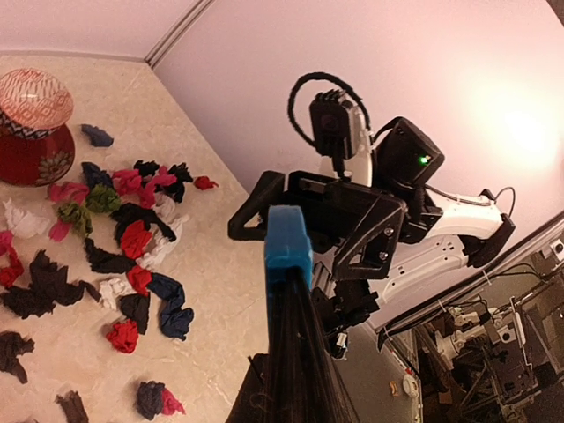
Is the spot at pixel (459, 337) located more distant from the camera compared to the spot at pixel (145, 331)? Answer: yes
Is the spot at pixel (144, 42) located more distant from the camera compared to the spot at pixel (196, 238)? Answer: yes
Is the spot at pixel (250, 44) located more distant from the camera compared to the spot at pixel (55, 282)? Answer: yes
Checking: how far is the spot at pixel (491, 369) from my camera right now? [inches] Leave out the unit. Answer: 119.8
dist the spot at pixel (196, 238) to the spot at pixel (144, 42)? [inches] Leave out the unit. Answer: 22.0
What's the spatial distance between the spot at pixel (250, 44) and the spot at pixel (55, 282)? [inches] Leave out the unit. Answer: 26.5
